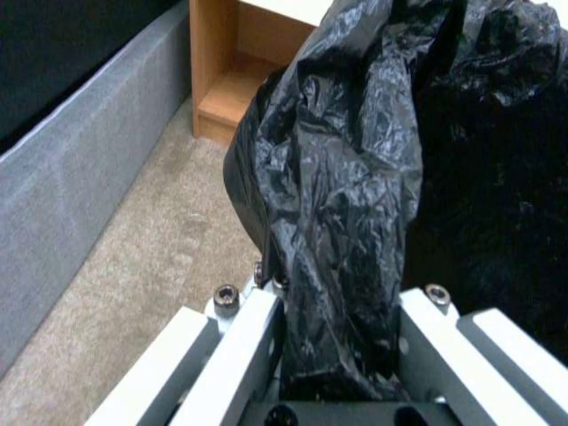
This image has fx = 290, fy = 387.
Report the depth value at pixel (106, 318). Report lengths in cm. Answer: 46.9 cm
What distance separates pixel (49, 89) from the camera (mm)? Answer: 424 mm
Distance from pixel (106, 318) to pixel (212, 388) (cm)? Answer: 49.4 cm
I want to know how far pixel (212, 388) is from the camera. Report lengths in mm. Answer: 69 mm
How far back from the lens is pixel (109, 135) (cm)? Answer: 50.9 cm
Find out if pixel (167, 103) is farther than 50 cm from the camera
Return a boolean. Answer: true
